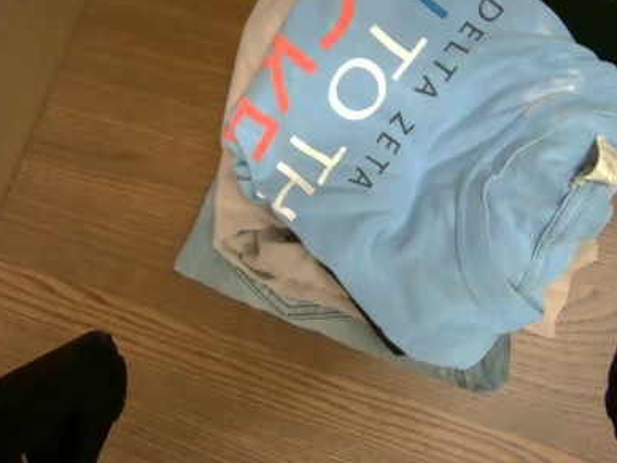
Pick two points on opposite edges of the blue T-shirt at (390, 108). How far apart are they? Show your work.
True size ≈ 21.8 cm
Edge pixels: (285, 22), (570, 256)
Apparent size = √((570 − 285)² + (256 − 22)²) = 369 px
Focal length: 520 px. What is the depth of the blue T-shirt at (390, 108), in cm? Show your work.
Depth = focal length × true size / apparent size = 520 × 21.8 / 369 = 30.7 cm
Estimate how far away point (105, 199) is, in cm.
45.3
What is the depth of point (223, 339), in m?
0.42
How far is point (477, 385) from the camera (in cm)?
36.9
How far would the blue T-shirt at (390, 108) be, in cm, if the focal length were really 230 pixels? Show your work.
Depth = focal length × true size / apparent size = 230 × 21.8 / 369 = 13.6 cm
